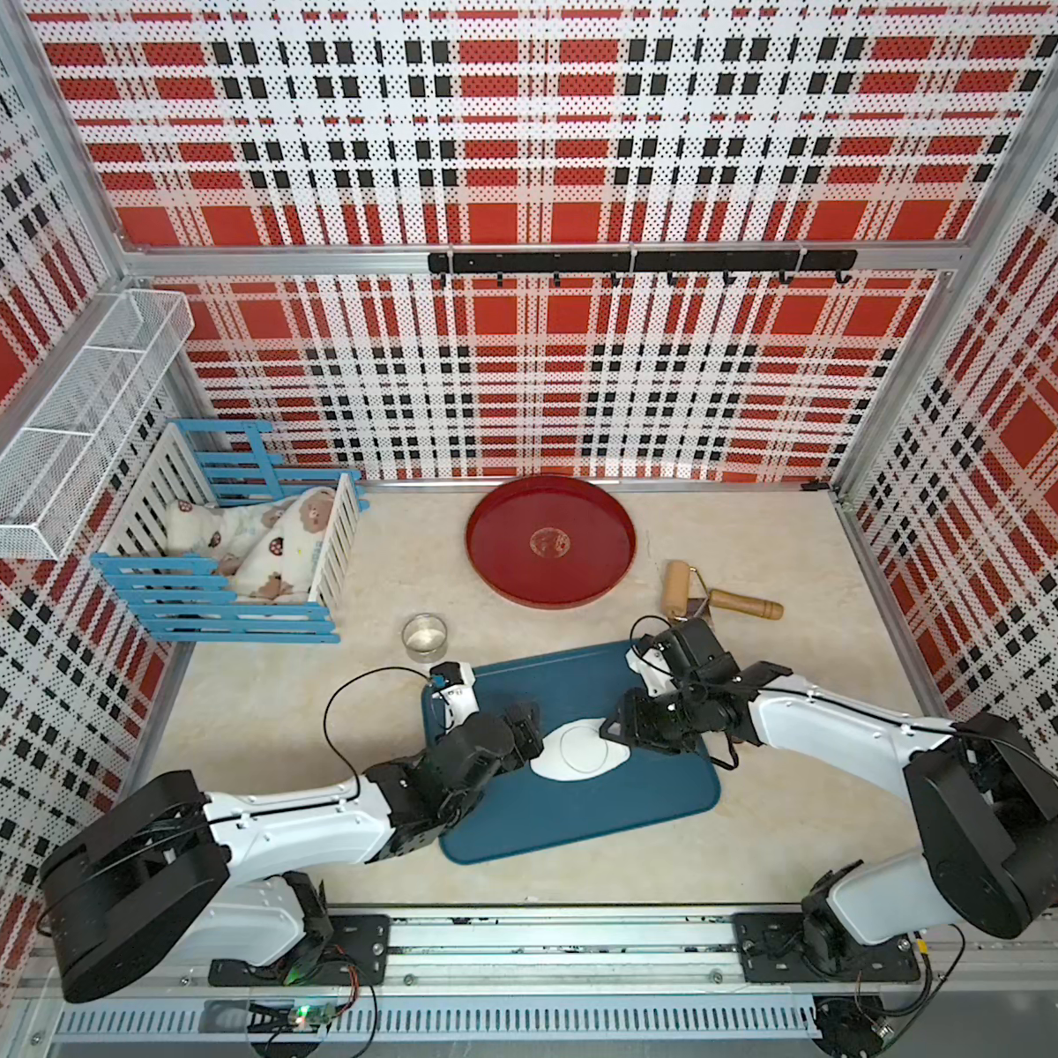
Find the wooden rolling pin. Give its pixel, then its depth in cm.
(686, 596), 105.2 cm
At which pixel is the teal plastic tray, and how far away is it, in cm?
(430, 698), 94.7 cm
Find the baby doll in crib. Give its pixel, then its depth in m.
(268, 549), 1.055 m
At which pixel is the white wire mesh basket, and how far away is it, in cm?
(35, 495), 70.5 cm
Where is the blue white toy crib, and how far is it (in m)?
(204, 539), 1.059 m
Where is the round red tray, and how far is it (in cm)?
(561, 542), 114.3 cm
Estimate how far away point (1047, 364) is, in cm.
80.9
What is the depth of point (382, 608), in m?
1.065
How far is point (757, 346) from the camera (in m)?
1.063
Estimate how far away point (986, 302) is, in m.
0.915
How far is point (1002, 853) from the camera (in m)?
0.436
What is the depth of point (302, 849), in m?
0.514
